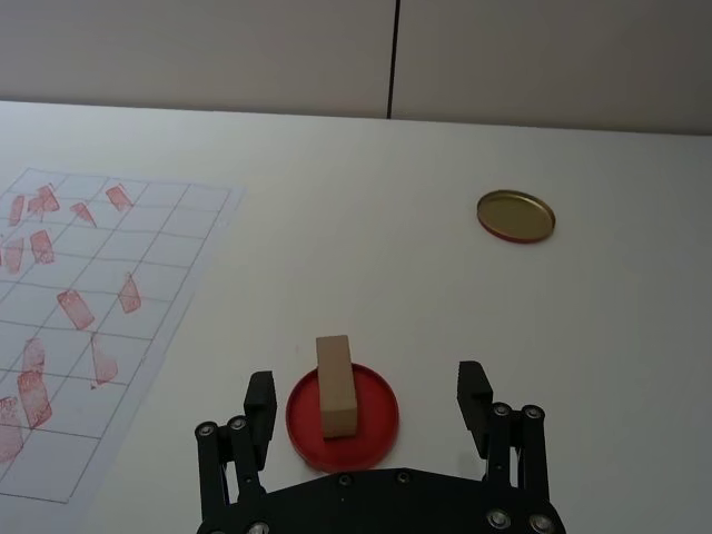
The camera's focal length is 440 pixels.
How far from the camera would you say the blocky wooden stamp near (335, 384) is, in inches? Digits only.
8.9
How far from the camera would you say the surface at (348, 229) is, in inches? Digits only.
14.1
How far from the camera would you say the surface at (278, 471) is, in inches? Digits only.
9.3
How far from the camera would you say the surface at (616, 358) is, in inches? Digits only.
11.3
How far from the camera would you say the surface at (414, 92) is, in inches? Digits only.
18.0
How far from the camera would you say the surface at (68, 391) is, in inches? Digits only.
10.4
